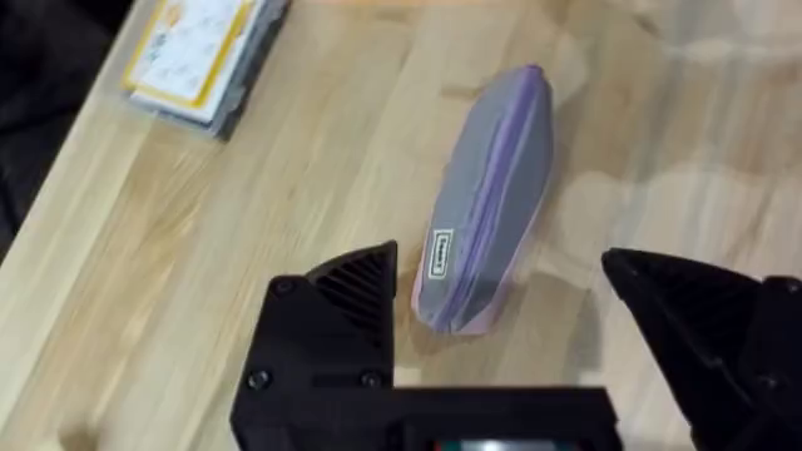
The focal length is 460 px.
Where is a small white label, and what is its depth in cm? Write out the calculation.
Pixel: (441, 243)
Edges: (435, 278), (443, 230)
Size in the image = √((443 - 435)² + (278 - 230)²) = 49 px
Real size ≈ 3.6 cm
Depth = focal length · real size / size in the image = 460 · 3.6 / 49 = 33.8 cm
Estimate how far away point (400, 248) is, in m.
0.42
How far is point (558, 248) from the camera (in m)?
0.40
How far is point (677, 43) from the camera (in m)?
0.42
